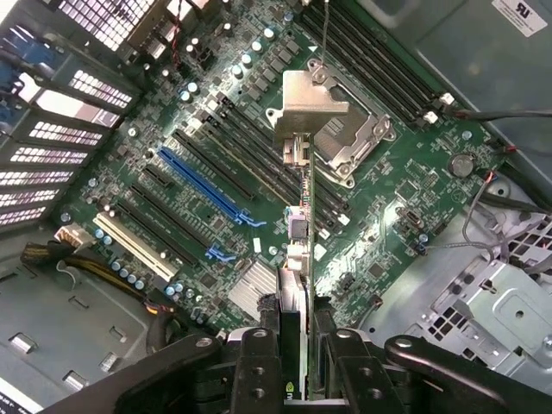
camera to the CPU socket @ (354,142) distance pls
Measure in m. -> The depth is 0.302 meters.
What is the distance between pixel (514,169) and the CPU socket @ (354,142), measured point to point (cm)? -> It comes to 16.4 centimeters.
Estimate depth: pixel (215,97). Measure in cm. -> 29.6 centimeters.
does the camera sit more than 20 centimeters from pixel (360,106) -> Yes
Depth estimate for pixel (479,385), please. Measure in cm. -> Roughly 8.2 centimeters from the viewpoint.
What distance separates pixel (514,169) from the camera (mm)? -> Around 325 millimeters.
